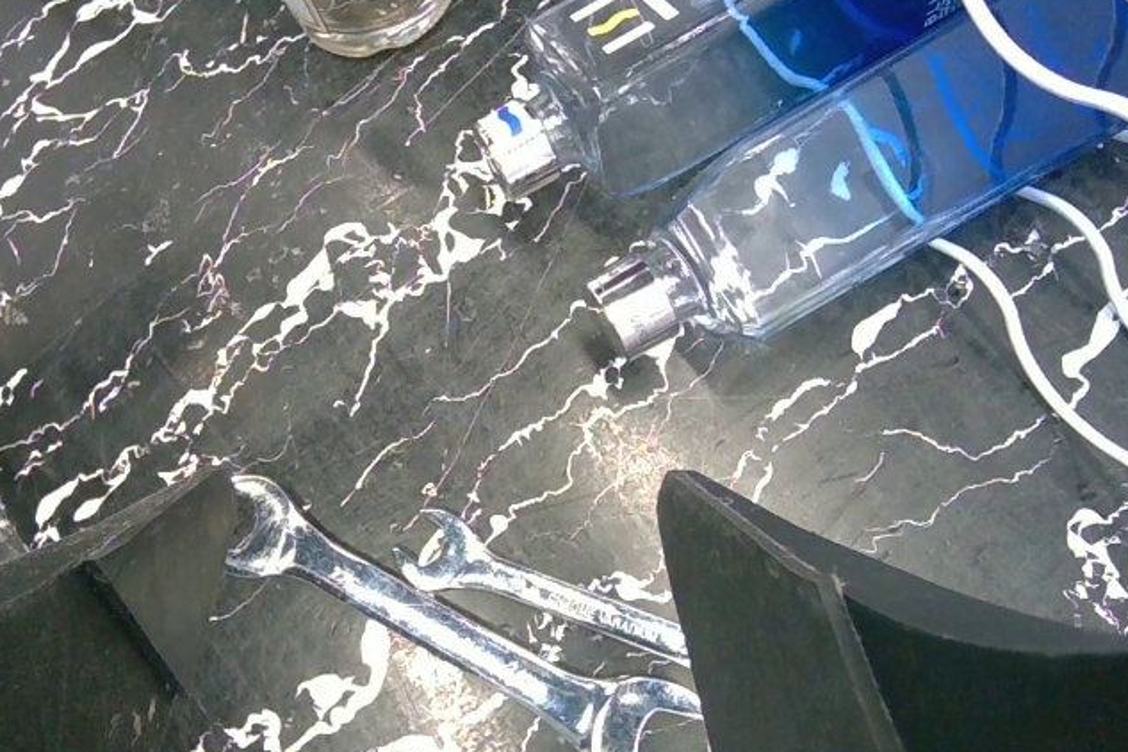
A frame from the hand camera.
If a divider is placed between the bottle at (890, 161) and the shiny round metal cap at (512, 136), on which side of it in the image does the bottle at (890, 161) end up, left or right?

Right

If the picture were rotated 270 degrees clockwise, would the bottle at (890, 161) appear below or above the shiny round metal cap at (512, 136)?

Above

